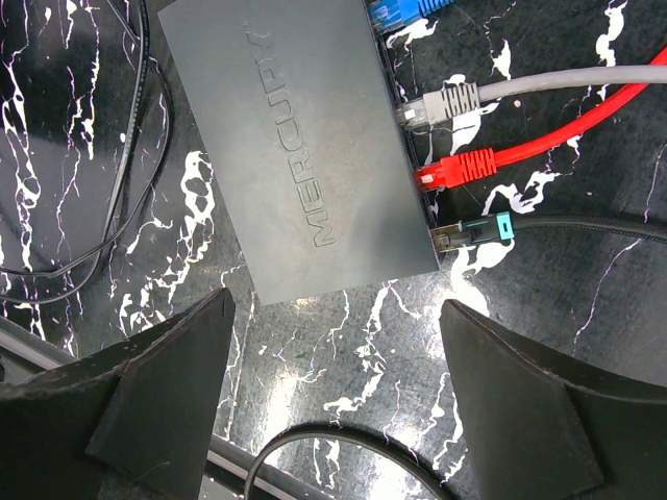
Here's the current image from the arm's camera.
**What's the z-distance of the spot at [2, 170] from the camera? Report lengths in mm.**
About 312 mm.

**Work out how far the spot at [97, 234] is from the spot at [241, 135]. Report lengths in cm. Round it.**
The distance is about 16 cm.

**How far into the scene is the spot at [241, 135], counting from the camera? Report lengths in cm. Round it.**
Roughly 20 cm.

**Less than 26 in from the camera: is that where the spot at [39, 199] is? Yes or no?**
Yes.

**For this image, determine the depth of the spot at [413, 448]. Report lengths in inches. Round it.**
I'd estimate 10 in.

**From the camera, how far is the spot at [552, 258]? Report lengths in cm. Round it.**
19 cm.

